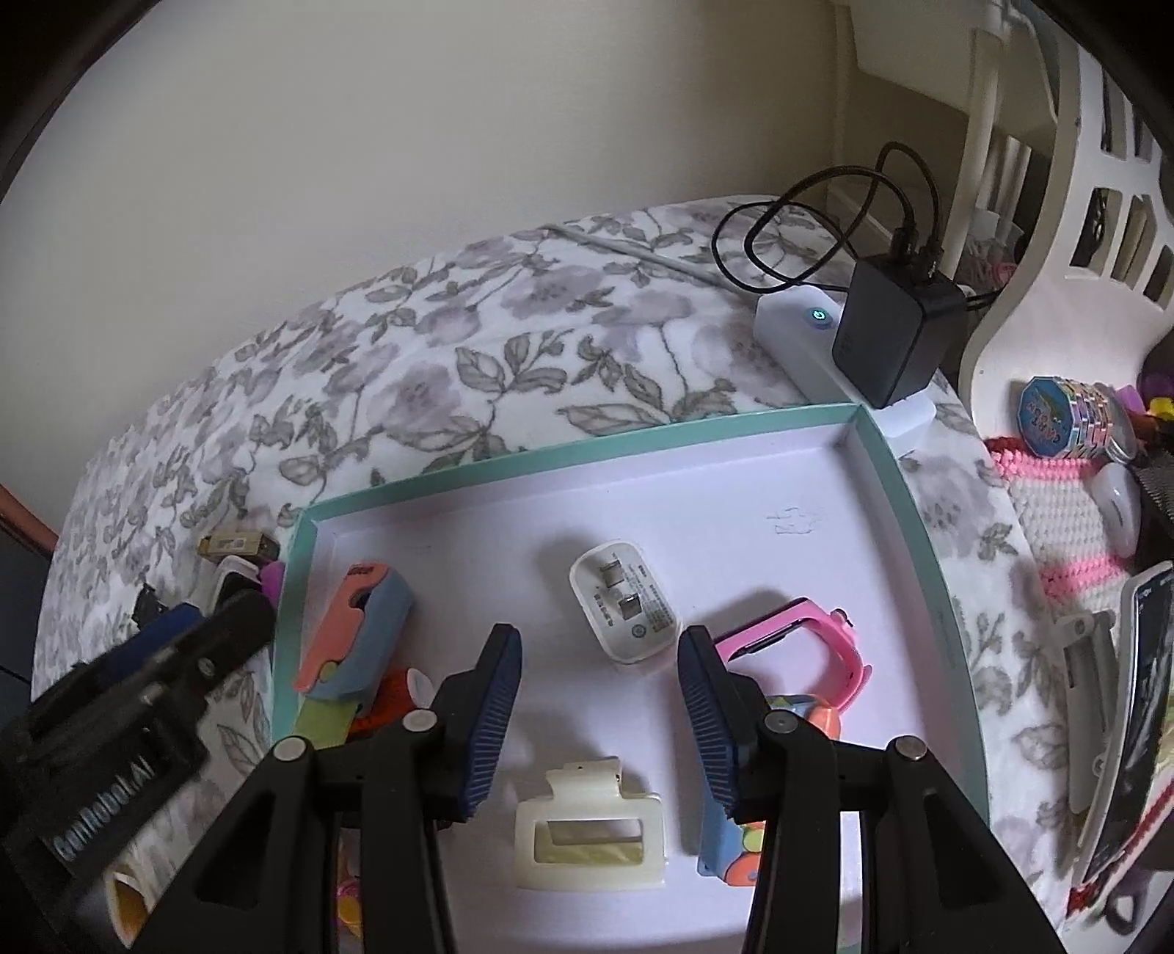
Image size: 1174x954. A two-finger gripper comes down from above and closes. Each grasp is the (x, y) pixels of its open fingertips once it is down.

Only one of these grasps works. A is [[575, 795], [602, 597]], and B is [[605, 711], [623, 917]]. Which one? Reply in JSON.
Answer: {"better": "B", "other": "finger_hits_object"}

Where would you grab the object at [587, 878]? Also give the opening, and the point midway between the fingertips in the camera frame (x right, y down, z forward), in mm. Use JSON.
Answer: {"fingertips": [[505, 816], [695, 815]], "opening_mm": 73, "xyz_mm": [1, 113, 142]}

